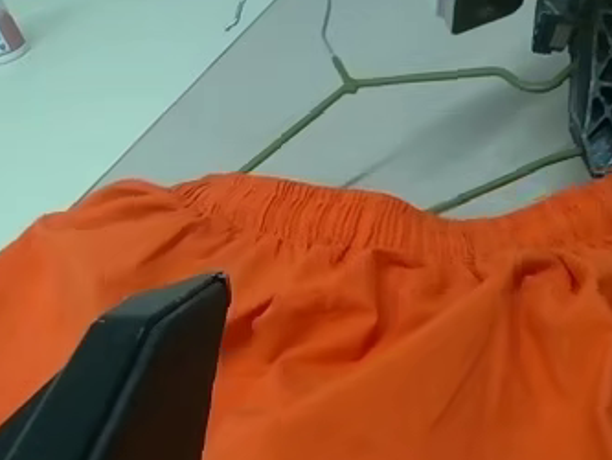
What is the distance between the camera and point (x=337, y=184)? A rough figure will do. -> About 41cm from the camera.
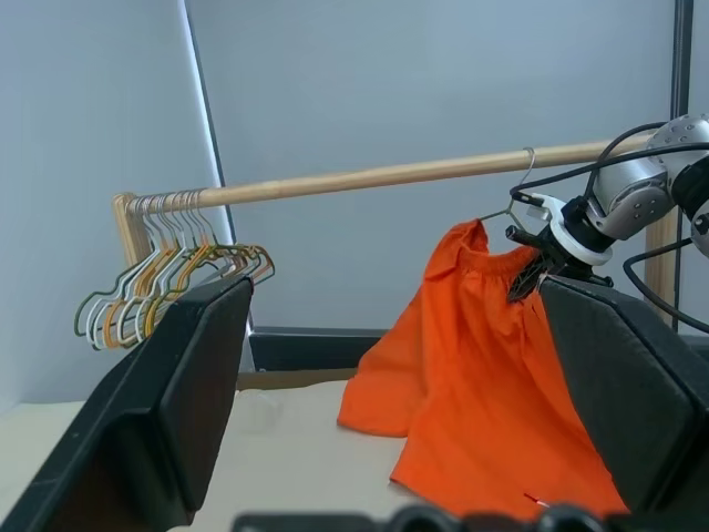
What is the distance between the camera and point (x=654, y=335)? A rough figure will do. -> About 7cm from the camera.
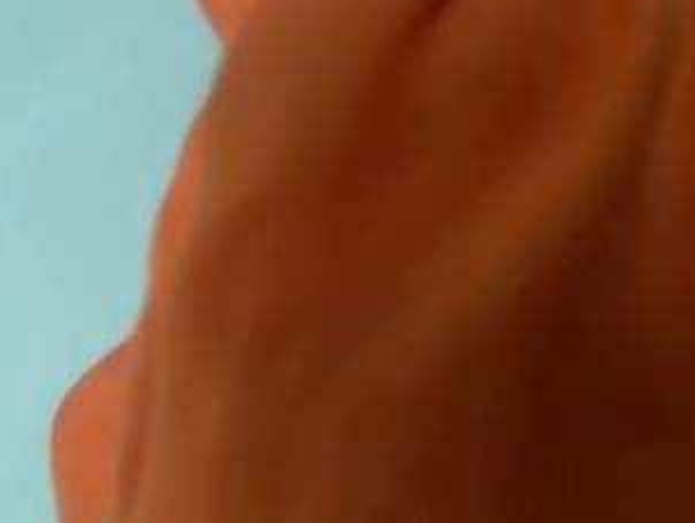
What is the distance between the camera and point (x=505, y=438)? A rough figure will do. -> About 8cm from the camera.
